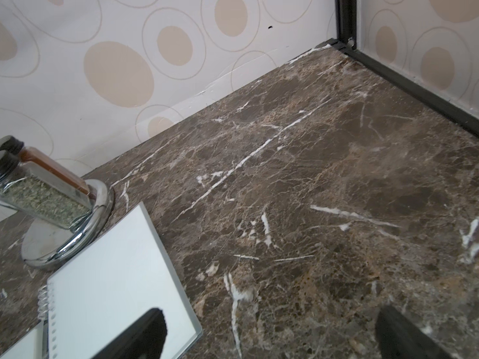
Lateral shift needed to align the end effector with the small jar at (19, 183) (inches)? 11.6 inches left
how far in front of the tool tip is the chrome stand at (50, 245), along the approach
Use inches. 7.3 inches
How far should I advance the hand so its fingertips are level with the small jar at (19, 183) (inches)? 6.6 inches
If the hand keeps moving straight where it points, how far until the fingertips are level with the large lined notebook at (119, 279) (inches)? 5.0 inches
State the lateral offset of the chrome stand at (50, 245) with respect to the gripper tips. Use inches. 12.6 inches left
Horizontal alignment with the large lined notebook at (119, 279) requires moving which way, left or right? left
